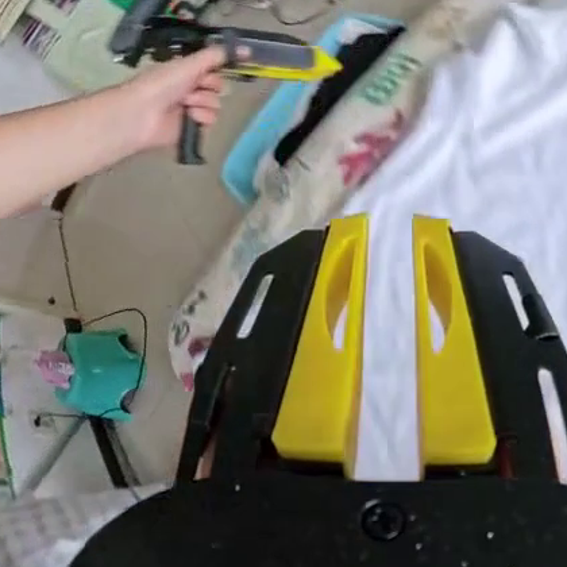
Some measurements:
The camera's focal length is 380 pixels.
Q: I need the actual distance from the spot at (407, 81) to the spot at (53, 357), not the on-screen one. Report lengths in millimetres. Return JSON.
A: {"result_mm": 1336}
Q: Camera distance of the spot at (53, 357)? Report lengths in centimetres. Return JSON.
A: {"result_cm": 120.3}
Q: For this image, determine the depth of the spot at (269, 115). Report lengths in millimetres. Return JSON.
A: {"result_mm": 770}
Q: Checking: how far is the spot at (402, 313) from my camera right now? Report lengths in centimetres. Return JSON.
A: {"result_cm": 30.1}
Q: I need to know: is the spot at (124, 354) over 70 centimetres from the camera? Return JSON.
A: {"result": true}
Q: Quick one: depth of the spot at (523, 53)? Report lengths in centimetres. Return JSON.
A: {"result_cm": 27.3}
